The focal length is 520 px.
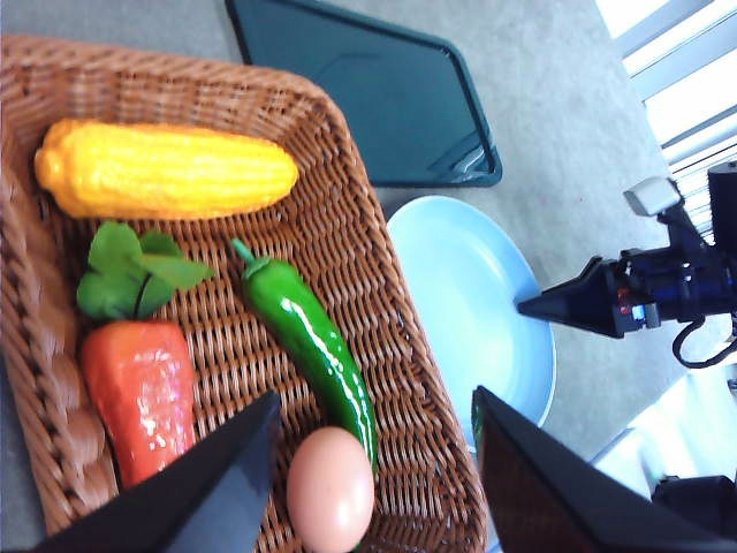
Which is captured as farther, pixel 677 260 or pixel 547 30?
pixel 547 30

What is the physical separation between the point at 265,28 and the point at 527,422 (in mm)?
378

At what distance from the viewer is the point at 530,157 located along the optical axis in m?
0.61

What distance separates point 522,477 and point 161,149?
0.716 ft

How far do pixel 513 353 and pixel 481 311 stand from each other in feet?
0.15

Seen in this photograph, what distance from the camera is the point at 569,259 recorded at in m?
0.59

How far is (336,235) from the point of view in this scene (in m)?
0.32

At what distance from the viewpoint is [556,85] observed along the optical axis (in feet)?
2.39

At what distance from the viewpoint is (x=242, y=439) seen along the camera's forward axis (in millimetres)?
99

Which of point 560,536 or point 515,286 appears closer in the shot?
point 560,536

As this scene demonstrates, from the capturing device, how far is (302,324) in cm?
28.4

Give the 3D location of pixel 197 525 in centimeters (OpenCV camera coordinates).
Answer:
(-2.8, 3.7, 7.8)

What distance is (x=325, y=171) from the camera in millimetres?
327

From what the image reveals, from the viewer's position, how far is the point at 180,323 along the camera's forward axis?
0.27 metres

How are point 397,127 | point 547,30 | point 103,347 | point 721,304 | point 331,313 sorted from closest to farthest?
point 103,347 → point 331,313 → point 721,304 → point 397,127 → point 547,30

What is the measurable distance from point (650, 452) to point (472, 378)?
0.893 ft

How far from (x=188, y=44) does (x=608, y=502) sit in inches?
14.48

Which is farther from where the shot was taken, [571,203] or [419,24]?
[571,203]

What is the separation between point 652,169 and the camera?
87.3cm

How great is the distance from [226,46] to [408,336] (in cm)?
24.2

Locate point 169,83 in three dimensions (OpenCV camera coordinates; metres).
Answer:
(-0.107, -0.097, 0.264)

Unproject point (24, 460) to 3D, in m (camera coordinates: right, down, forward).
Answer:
(-0.151, 0.078, 0.220)

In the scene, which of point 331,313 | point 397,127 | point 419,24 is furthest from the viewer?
point 419,24
